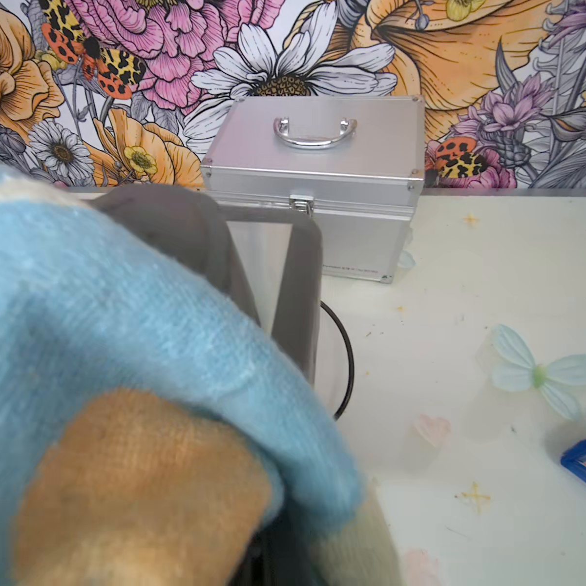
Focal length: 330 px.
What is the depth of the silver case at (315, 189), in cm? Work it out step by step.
Actual size: about 25.1 cm
Edge pixels: (207, 189), (420, 189)
Apparent size = 420 - 207 = 213 px
Distance from the camera = focal length * actual size / apparent size = 330 * 25.1 / 213 = 38.9 cm
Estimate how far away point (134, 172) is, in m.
0.661
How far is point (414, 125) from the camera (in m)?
0.389
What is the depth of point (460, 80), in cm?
45.3
